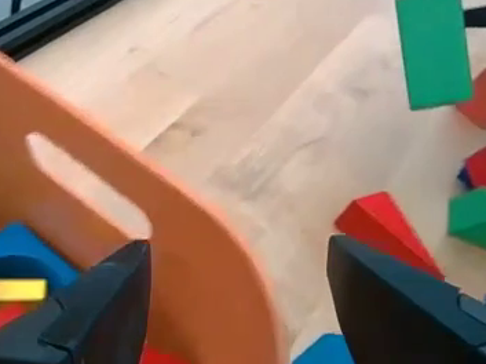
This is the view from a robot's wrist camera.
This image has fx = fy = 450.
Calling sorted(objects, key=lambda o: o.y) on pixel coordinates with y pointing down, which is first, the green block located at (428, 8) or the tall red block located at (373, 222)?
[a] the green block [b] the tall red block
a
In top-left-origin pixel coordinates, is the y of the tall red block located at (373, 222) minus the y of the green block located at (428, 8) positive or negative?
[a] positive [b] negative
a
